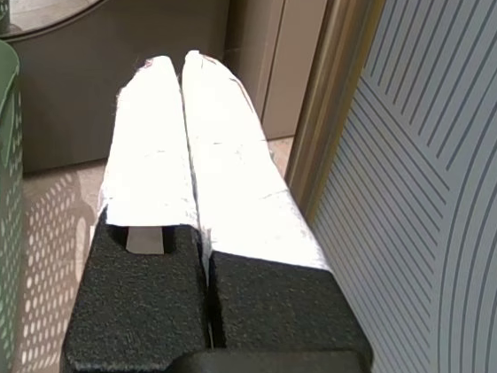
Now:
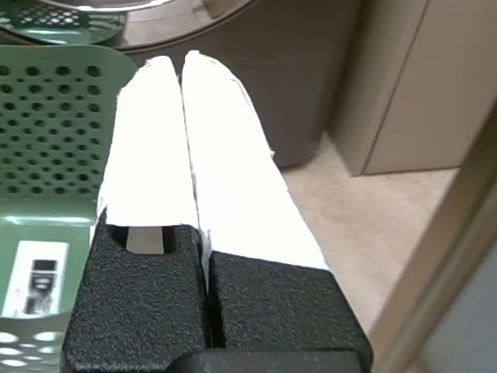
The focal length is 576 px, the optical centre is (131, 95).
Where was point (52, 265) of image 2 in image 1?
out of view
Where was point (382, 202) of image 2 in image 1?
[276, 165]
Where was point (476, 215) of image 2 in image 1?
[297, 153]
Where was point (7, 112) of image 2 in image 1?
out of view
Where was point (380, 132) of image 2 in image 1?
[267, 99]
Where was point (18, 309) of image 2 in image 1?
out of view
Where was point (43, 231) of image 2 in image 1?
out of view
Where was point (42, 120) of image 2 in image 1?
out of view
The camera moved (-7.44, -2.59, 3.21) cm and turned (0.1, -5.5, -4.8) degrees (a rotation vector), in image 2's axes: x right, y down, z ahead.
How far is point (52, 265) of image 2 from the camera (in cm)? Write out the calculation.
Same point in image 1: out of view, so can't triangulate
Estimated depth ≈ 83.0 cm
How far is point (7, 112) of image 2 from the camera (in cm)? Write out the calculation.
Same point in image 1: out of view, so can't triangulate
Estimated depth ≈ 78.5 cm
